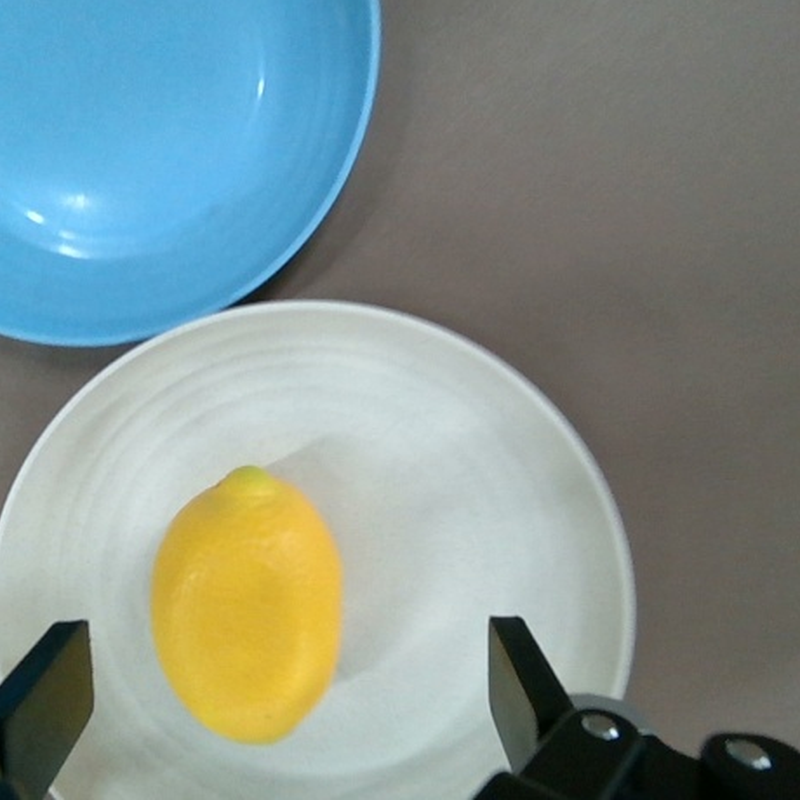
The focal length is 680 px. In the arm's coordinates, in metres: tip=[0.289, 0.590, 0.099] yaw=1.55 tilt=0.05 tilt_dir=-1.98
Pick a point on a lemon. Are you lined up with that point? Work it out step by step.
Lemon: pixel (247, 573)
Going straight down, the gripper lands at: (304, 567)
Offset right in the picture ≈ -0.016 m
Offset up in the picture ≈ 0.000 m
Picture right, in the arm's axes = (cos(yaw), sin(yaw)) = (cos(1.55), sin(1.55)) = (0.021, 1.000)
Picture up, in the arm's axes = (-sin(yaw), cos(yaw)) = (-1.000, 0.021)
Move = offset right × picture right + offset up × picture up = -0.016 × (0.021, 1.000) + 0.000 × (-1.000, 0.021) = (0.000, -0.016) m
Goal = tip + move = (0.289, 0.590) + (0.000, -0.016) = (0.289, 0.574) m
Length of the move = √(0.000² + (-0.016)²) = 0.016 m
Lined up (within 0.02 m)? 0.016 < 0.02, so yes
